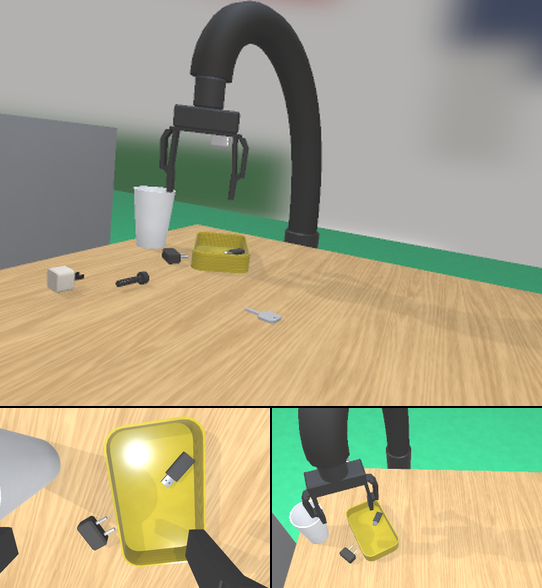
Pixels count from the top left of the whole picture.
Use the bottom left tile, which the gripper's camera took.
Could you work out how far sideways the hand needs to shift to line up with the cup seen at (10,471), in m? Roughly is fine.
left by 0.06 meters
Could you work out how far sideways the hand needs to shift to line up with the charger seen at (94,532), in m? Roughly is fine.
left by 0.03 meters
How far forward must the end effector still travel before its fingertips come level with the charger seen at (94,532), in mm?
96 millimeters
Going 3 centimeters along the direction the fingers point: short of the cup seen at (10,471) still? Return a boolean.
false
